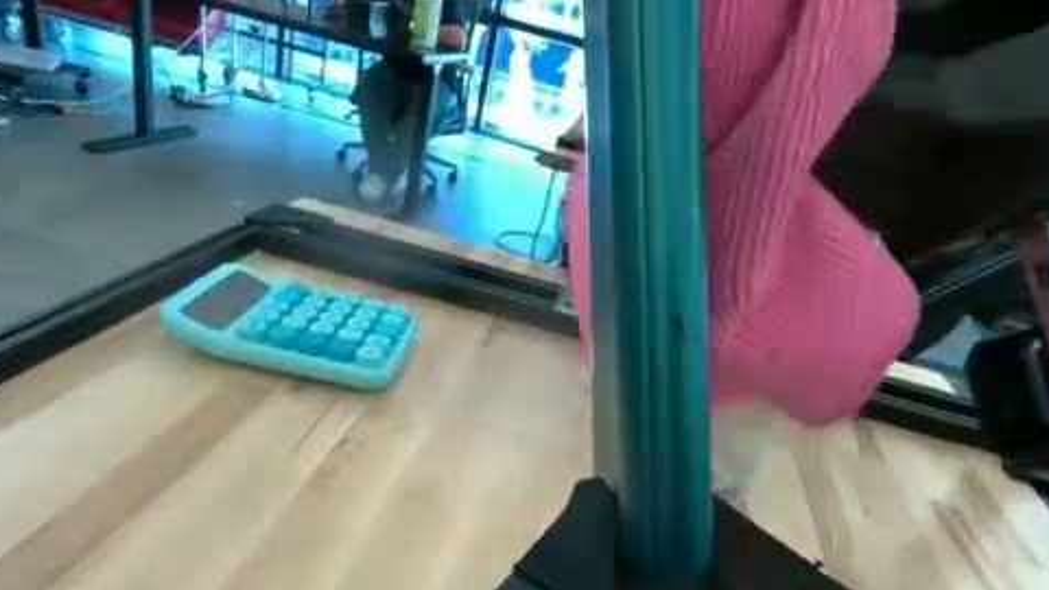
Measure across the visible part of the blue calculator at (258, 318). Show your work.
Real size: about 15.9 cm
Edge pixels: (173, 297), (406, 355)
Apparent size = sqrt((406 - 173)^2 + (355 - 297)^2) = 240 px
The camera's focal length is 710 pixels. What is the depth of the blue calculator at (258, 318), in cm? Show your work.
Distance = focal length * real size / apparent size = 710 * 15.9 / 240 = 47.0 cm
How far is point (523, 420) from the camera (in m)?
0.504
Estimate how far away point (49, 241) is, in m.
2.194
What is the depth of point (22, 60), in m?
3.409
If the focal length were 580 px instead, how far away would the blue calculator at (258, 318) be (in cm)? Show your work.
Distance = focal length * real size / apparent size = 580 * 15.9 / 240 = 38.4 cm
